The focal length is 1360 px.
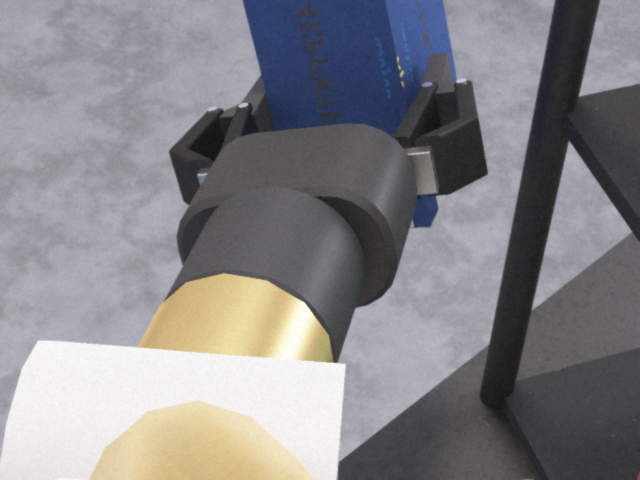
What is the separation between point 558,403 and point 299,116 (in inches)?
10.91

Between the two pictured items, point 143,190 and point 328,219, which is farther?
point 143,190

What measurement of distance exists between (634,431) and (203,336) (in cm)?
44.3

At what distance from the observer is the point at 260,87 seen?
0.64 meters

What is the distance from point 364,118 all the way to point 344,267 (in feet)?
0.51

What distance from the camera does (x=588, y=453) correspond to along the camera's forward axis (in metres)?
0.78

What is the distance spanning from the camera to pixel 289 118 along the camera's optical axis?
63.5cm

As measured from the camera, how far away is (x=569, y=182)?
1924 mm

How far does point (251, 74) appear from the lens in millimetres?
2067

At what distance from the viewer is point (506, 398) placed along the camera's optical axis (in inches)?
31.77

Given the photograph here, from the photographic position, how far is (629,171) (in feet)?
2.03

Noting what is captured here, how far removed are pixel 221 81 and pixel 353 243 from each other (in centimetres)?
158.4

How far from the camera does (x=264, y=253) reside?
45.9 cm

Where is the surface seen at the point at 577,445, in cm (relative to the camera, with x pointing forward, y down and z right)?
(78.5, 11.9, 14.9)

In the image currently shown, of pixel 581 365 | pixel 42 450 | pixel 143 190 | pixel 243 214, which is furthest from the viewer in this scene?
pixel 143 190

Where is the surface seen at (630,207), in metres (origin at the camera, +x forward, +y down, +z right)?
(0.604, -0.014, 0.138)

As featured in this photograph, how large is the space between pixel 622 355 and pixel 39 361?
0.52 metres

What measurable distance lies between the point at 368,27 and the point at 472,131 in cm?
7.6

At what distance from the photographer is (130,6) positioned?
2174 mm

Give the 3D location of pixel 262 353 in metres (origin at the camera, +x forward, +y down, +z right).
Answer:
(0.418, 0.035, -0.018)

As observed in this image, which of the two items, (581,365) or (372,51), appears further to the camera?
(581,365)

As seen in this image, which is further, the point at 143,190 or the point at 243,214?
the point at 143,190

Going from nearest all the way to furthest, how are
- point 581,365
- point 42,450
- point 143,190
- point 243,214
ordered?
point 42,450 → point 243,214 → point 581,365 → point 143,190
